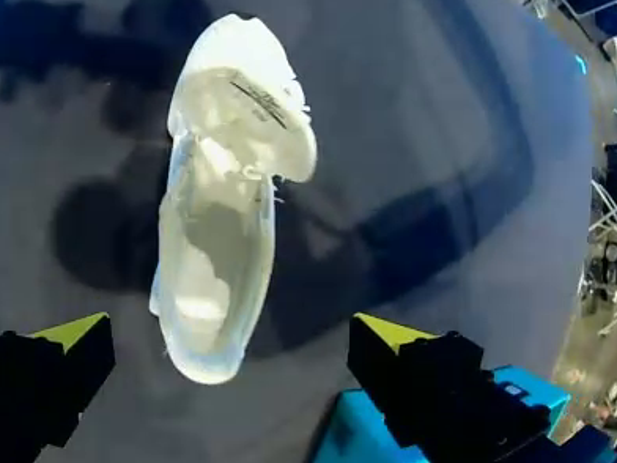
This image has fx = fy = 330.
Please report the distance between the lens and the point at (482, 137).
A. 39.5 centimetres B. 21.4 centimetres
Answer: A
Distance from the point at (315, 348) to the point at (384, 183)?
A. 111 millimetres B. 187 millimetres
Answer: B
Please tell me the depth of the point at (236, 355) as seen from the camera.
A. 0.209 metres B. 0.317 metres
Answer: A
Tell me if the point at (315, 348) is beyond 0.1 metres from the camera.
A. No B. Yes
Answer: B
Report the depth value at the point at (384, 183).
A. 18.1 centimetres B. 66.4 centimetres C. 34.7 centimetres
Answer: C
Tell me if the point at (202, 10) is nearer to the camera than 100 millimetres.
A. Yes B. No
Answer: B
